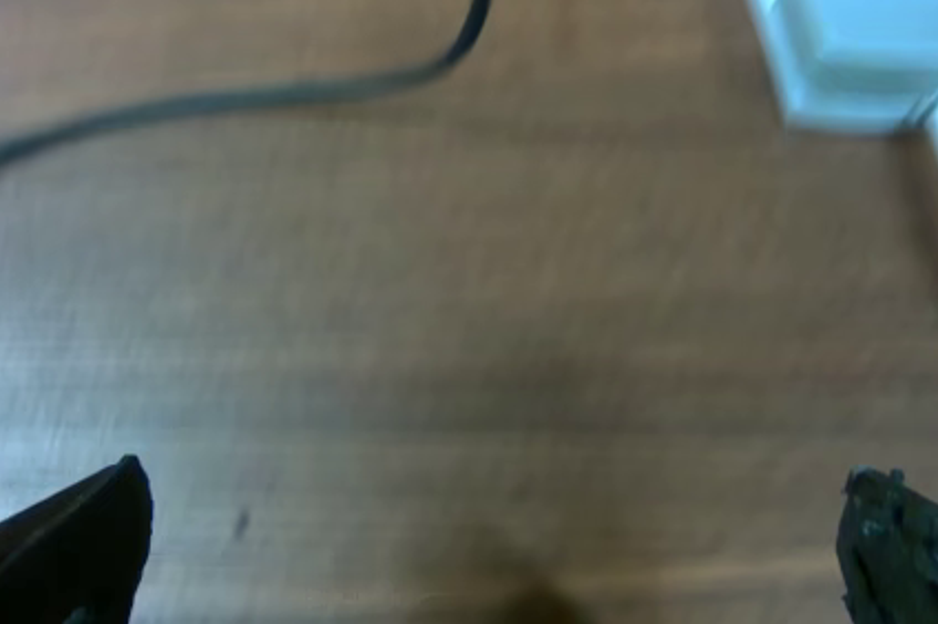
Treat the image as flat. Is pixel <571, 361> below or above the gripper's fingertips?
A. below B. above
B. above

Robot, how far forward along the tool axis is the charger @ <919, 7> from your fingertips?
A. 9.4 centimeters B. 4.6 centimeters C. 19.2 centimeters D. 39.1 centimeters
A. 9.4 centimeters

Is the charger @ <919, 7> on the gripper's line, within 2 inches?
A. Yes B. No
B. No

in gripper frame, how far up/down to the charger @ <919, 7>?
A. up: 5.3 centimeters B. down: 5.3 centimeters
A. up: 5.3 centimeters

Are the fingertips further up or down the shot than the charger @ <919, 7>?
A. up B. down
B. down

